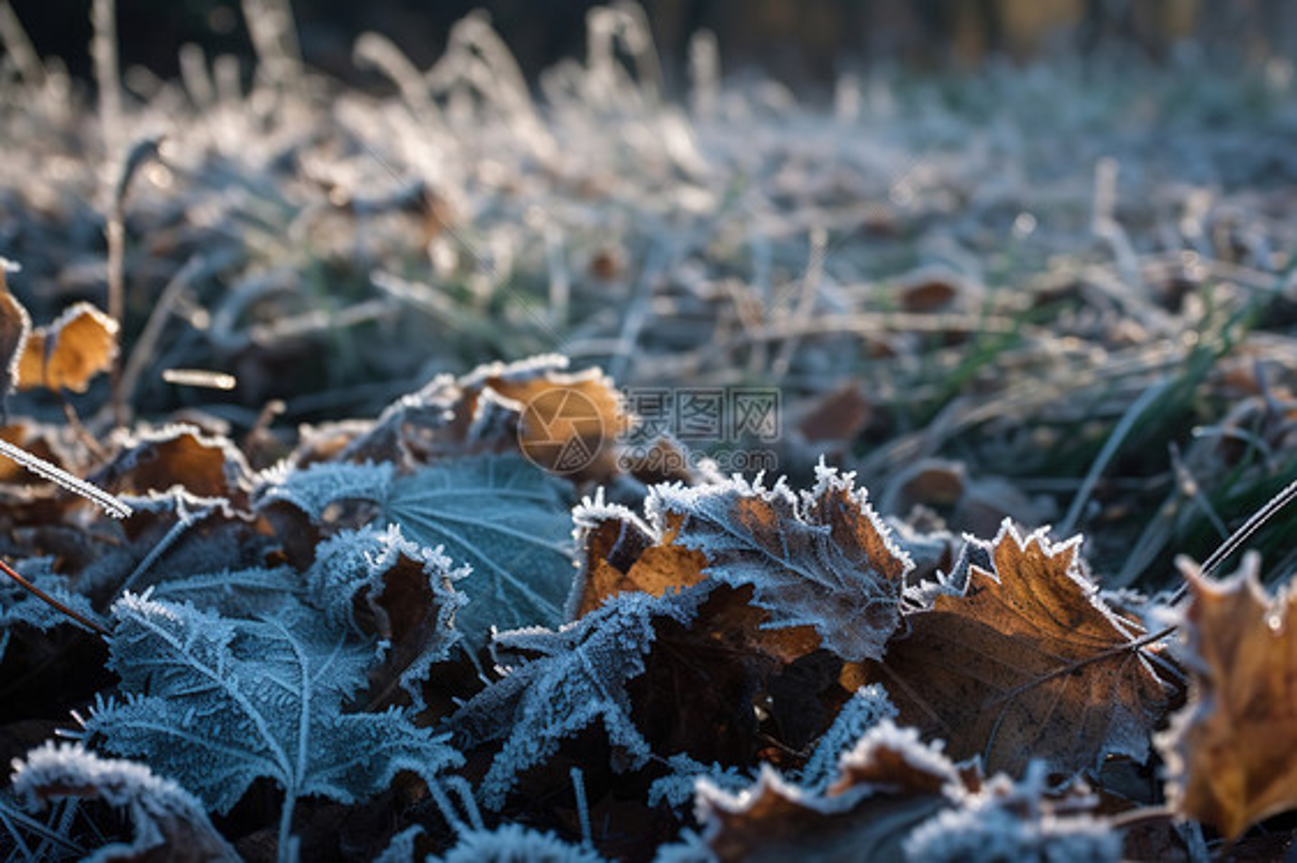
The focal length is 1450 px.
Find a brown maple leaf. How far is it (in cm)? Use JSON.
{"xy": [1028, 665], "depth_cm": 32.6}
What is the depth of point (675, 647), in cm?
33.6
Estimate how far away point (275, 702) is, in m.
0.327
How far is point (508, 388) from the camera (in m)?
0.430
